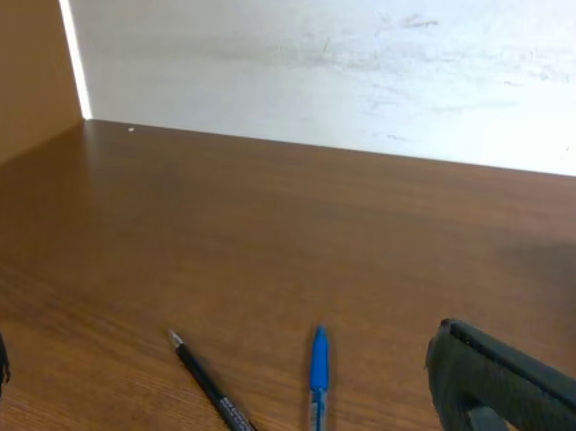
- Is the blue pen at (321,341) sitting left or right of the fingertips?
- right
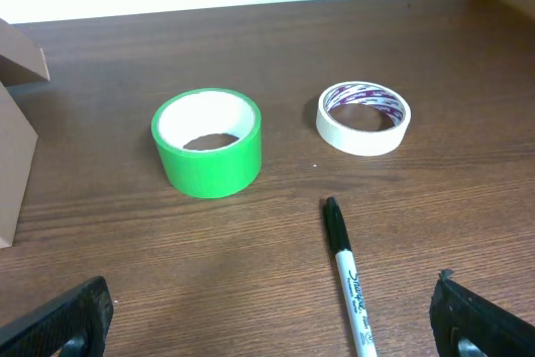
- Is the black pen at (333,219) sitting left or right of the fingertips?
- right
